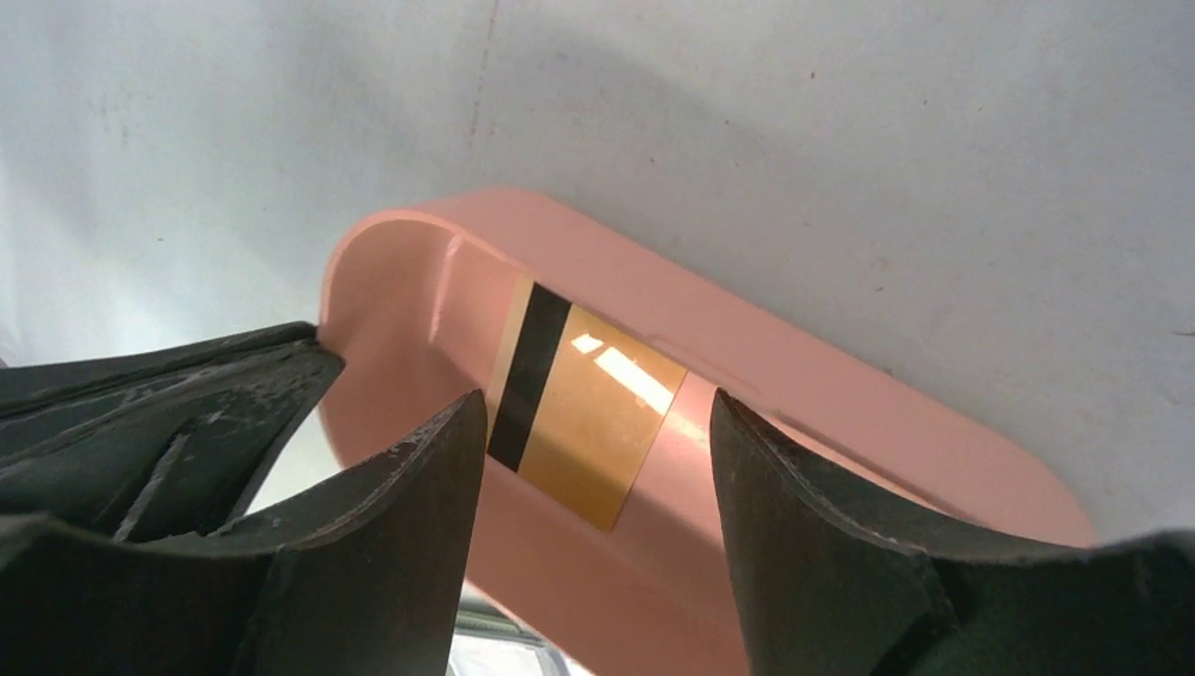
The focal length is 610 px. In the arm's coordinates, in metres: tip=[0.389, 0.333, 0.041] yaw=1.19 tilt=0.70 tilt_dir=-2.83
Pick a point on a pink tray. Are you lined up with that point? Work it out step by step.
Pink tray: pixel (789, 366)
Spot straight below the gripper: (630, 377)
Error right in the picture ≈ 0.043 m
Error up in the picture ≈ 0.021 m
Picture right, in the arm's axes = (cos(yaw), sin(yaw)) = (cos(1.19), sin(1.19)) = (0.372, 0.928)
Picture up, in the arm's axes = (-sin(yaw), cos(yaw)) = (-0.928, 0.372)
Move = error right · picture right + error up · picture up = 0.043 · (0.372, 0.928) + 0.021 · (-0.928, 0.372) = (-0.003, 0.048) m
Target = tip + move = (0.389, 0.333) + (-0.003, 0.048) = (0.386, 0.381) m
Length of the move = √((-0.003)² + 0.048²) = 0.048 m
Lined up (within 0.02 m)? 0.048 ≥ 0.02, so no
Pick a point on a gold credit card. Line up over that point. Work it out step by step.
Gold credit card: pixel (609, 430)
Spot straight below the gripper: (630, 377)
Error right in the picture ≈ -0.007 m
Error up in the picture ≈ -0.018 m
Picture right, in the arm's axes = (cos(yaw), sin(yaw)) = (cos(1.19), sin(1.19)) = (0.372, 0.928)
Picture up, in the arm's axes = (-sin(yaw), cos(yaw)) = (-0.928, 0.372)
Move = error right · picture right + error up · picture up = -0.007 · (0.372, 0.928) + (-0.018) · (-0.928, 0.372) = (0.014, -0.013) m
Target = tip + move = (0.389, 0.333) + (0.014, -0.013) = (0.403, 0.320) m
Length of the move = √(0.014² + (-0.013)²) = 0.019 m
Lined up before moving (within 0.02 m)? 0.019 < 0.02, so yes
